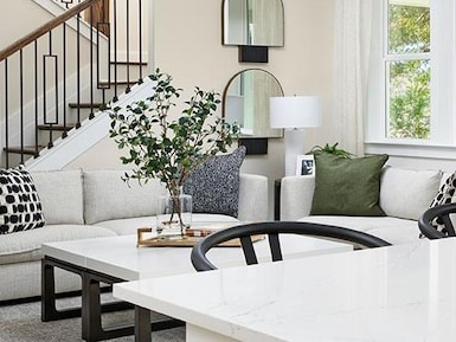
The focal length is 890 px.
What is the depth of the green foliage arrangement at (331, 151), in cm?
657.6
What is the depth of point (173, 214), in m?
4.54
